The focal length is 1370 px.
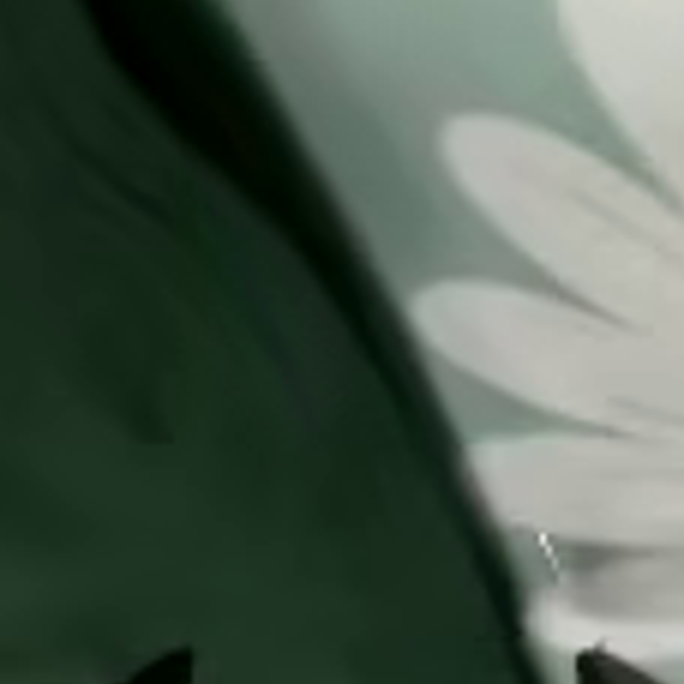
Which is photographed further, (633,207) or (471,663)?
(471,663)

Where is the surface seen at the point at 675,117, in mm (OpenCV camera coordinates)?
(30, -20, 125)

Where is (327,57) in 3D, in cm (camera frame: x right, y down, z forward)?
(-0.1, -2.9, 14.1)

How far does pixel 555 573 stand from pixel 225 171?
60 millimetres

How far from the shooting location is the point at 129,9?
148 mm

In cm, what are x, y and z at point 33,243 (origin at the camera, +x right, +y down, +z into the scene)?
(-3.8, -1.2, 17.3)

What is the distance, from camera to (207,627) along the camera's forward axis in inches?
7.78

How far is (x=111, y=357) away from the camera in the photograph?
177 mm

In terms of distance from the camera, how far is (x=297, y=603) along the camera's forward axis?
0.184 meters

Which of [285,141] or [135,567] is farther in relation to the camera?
[135,567]

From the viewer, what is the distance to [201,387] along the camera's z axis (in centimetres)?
17.2

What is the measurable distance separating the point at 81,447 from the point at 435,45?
0.274 feet

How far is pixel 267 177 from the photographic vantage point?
15.1cm

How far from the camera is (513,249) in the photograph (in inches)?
5.55

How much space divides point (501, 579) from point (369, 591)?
20 millimetres

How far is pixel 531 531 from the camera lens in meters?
0.159

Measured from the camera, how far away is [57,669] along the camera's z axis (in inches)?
8.81

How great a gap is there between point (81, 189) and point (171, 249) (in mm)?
13

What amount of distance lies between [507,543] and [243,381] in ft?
0.123

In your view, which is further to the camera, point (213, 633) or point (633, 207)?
point (213, 633)
